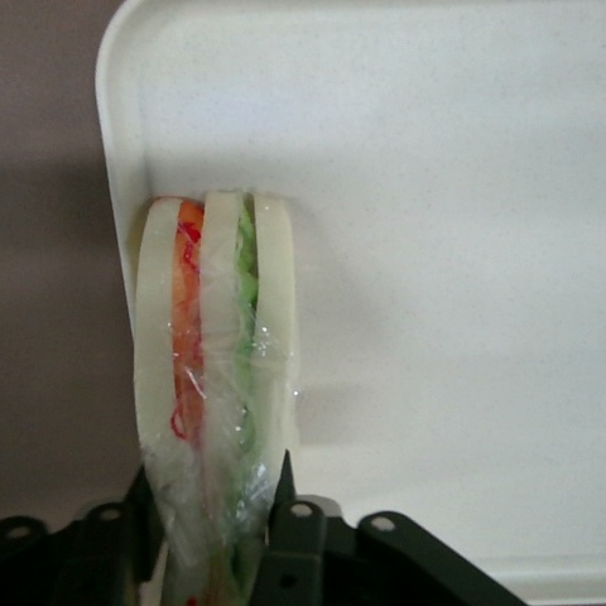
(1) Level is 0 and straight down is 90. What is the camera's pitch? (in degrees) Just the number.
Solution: 70
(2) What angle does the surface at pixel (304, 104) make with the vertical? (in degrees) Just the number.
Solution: 89
